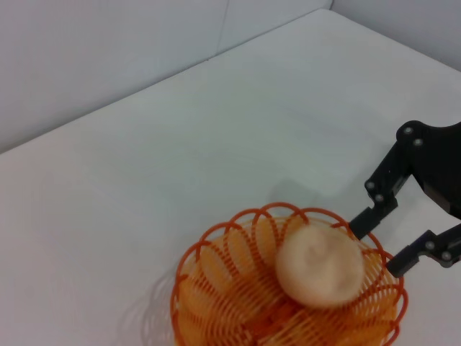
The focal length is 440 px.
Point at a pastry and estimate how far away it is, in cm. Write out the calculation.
Location: (320, 264)
Edge pixels: (276, 256), (364, 278)
Span in pixels = sqrt((364 - 276)**2 + (278 - 256)**2) = 91 px
Actual span ~ 6.2 cm
Depth = focal length * actual span / span in pixels = 440 * 6.2 / 91 = 30.0 cm
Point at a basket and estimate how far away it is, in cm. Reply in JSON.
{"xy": [217, 287], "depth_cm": 32.3}
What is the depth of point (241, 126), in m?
0.493
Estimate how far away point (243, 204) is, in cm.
40.5
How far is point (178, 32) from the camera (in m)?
0.499
